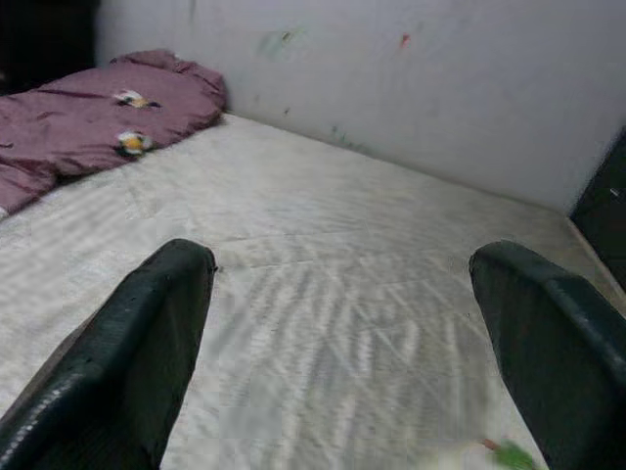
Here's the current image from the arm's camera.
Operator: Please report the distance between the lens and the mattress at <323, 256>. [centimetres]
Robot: Depth: 81.0 cm.
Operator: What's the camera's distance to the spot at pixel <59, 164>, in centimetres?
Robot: 81.4 cm.
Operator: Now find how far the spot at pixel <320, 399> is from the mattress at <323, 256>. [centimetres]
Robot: I'd say 33.4 cm.
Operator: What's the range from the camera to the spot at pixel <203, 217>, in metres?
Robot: 0.835 m, roughly.
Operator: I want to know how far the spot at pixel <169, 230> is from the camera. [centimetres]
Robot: Its depth is about 76.8 cm.
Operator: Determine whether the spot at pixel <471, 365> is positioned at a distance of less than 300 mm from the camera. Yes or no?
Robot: no
